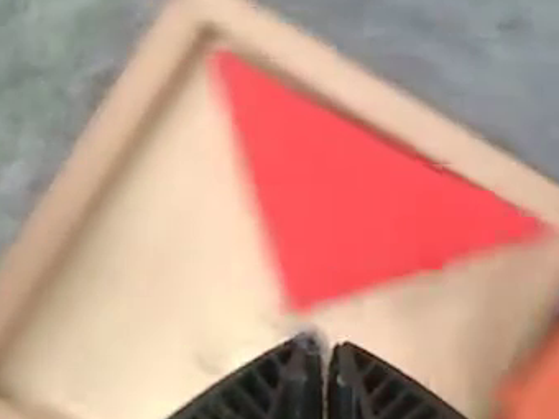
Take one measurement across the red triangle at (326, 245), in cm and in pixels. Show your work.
True size: about 4.7 cm
Edges: (294, 306), (383, 139)
Size in the image = sqrt((383 - 294)^2 + (306 - 139)^2) = 189 px
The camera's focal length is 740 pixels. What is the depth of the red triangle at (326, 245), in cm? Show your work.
Distance = focal length * true size / size in the image = 740 * 4.7 / 189 = 18.4 cm
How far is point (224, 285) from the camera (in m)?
0.19
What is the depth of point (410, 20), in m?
0.20
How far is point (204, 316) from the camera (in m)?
0.19
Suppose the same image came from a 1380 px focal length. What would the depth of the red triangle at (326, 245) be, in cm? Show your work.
Distance = focal length * true size / size in the image = 1380 * 4.7 / 189 = 34.3 cm
